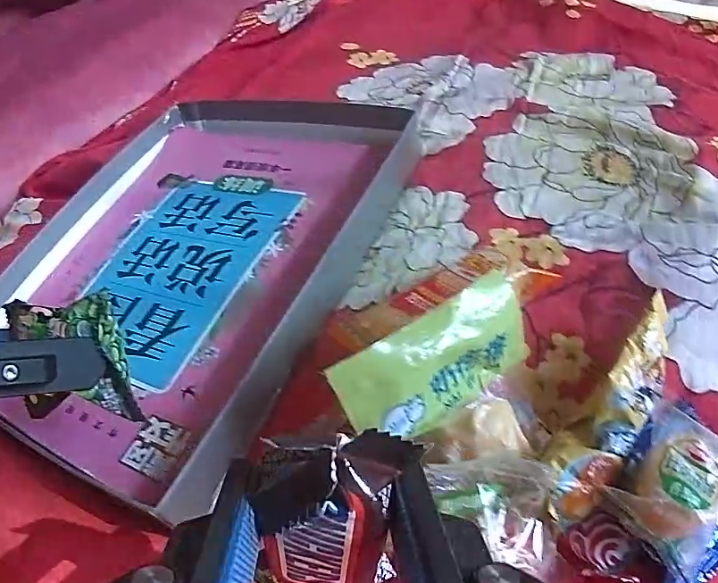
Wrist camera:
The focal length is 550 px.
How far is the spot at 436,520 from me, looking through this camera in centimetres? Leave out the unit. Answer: 9.2
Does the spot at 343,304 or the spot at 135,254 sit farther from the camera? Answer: spot at 135,254
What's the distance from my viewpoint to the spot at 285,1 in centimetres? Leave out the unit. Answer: 65.4
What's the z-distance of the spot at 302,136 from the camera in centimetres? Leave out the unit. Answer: 41.0
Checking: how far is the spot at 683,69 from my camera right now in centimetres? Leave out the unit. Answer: 43.2
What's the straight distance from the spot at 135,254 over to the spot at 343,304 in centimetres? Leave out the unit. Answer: 15.8
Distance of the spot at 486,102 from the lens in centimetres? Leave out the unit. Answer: 40.4
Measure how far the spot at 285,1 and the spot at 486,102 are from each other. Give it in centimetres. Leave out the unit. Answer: 39.6
